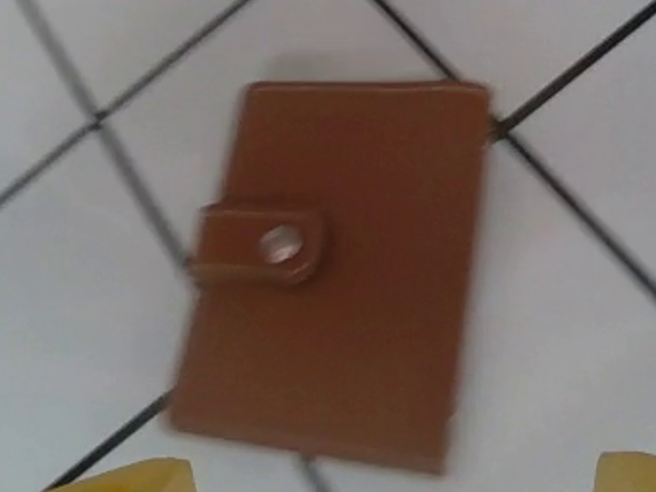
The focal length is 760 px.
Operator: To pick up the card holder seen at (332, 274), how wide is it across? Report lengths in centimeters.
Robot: It's about 7.6 centimeters across.
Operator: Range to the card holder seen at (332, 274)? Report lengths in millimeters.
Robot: 202 millimeters from the camera.
